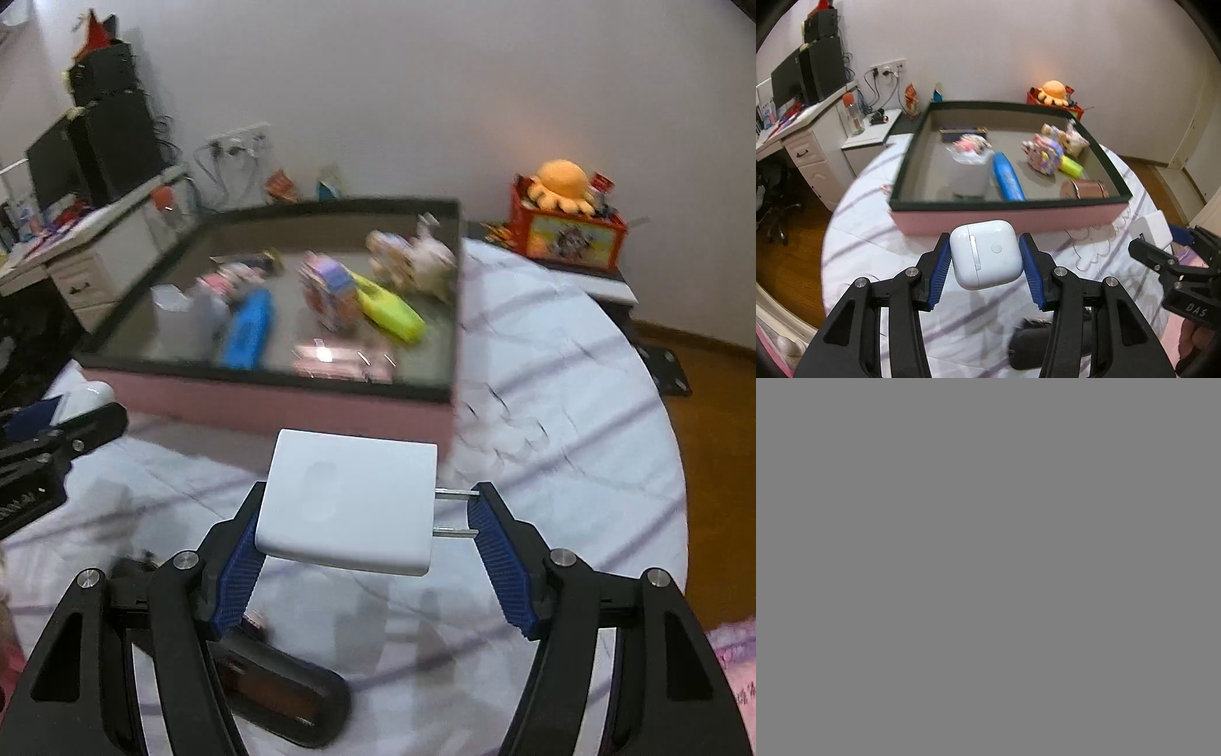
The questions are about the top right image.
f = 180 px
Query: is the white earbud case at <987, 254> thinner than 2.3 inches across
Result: yes
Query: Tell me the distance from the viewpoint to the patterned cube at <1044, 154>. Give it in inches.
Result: 9.3 inches
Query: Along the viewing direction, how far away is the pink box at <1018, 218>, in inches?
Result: 6.7 inches
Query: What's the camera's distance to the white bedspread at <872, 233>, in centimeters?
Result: 18.2 centimeters
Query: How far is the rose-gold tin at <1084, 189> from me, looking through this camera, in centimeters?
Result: 18.4 centimeters
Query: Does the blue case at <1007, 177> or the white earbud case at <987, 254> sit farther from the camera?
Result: the blue case
